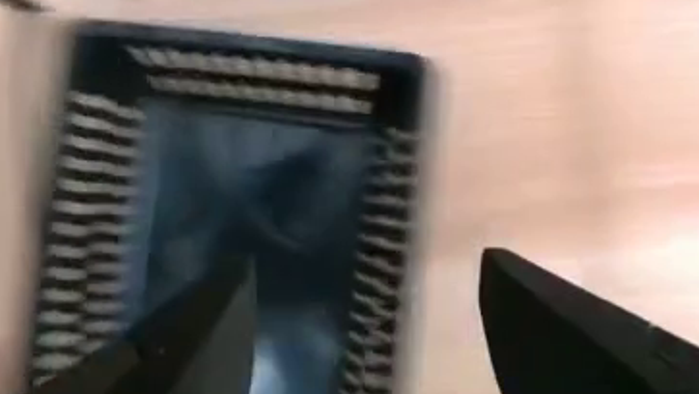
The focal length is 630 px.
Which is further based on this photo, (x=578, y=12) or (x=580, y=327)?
(x=578, y=12)

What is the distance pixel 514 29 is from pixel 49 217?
18.4cm

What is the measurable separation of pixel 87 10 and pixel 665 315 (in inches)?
10.73

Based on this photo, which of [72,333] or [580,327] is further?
[72,333]

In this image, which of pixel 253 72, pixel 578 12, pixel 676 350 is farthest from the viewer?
pixel 578 12

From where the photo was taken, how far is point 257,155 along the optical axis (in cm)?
23.3

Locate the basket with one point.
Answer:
(232, 248)

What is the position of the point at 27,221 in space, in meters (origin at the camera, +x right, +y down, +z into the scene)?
(-0.145, 0.011, 0.274)

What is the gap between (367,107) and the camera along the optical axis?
23.0 cm

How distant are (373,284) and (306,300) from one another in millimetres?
26

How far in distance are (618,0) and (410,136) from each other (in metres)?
0.097

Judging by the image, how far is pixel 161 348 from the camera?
0.069 meters

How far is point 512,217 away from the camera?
0.240 meters

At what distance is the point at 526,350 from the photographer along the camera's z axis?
0.090 metres

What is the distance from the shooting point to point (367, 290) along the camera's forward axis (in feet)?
0.775

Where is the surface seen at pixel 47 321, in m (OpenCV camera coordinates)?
(-0.106, 0.044, 0.216)

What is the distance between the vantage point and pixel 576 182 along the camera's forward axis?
24.1 cm

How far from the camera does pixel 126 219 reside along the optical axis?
0.751ft
